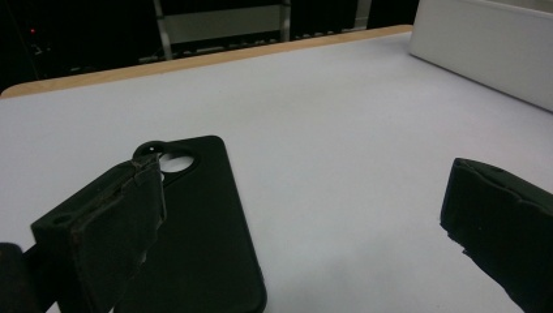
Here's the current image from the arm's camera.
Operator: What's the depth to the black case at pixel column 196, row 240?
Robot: Depth: 17.1 cm.
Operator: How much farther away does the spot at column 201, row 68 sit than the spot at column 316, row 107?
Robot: About 7.7 cm further away.
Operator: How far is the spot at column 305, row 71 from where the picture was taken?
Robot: That's 39.8 cm.
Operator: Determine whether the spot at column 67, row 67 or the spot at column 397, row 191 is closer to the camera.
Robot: The spot at column 397, row 191, it seems.
